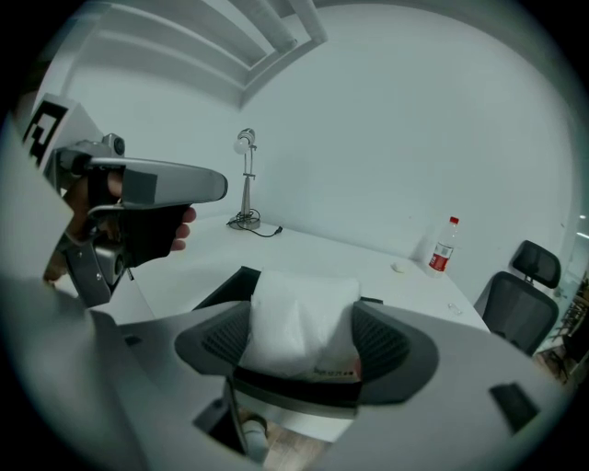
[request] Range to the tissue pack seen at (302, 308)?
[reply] Looks like 8.3 cm.
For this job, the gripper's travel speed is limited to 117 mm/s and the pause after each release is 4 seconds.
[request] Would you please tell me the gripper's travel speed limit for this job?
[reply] 117 mm/s
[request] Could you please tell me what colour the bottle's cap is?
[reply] The bottle's cap is red.
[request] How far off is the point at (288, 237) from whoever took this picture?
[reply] Looks like 58.9 cm.
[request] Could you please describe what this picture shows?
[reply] A wide-angle view shows a gripper holding a soft white package near a white desk with a lamp and a plastic bottle, with another hand-held device on the left and an office chair on the right.
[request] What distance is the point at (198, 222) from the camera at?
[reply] It's 62.8 cm away.
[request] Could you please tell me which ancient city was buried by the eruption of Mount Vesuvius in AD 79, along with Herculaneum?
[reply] The Roman city of Pompeii was buried by that eruption.
